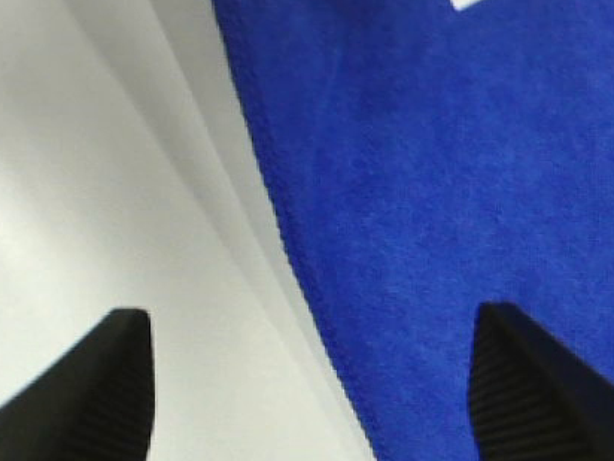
Estimate the distance that separates the spot at [593, 360] and the spot at [42, 39]. Give it in inches. No need to be exact.
7
Who's closer to the camera, the spot at [593, 360] or the spot at [194, 48]?
spot at [194, 48]
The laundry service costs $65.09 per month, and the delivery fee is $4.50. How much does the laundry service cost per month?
The laundry service costs $65.09 per month.
Measure the straight-line distance from the spot at [517, 382] to the towel seen at [552, 214]. Give it in inches. No need to be exact.
4
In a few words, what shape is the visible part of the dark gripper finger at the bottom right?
Long, with a rounded tip
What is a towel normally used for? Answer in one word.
Drying
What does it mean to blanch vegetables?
Boil briefly, then cool quickly
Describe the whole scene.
A blue, fuzzy-looking cloth lies on a pale surface, with its edge running diagonally through the photo. Two dark gripper fingers show at the bottom corners, and a small part of something white is visible at the top edge.
Give me the depth of the towel seen at [552, 214]. Give it in inches. No need to be exact.
8
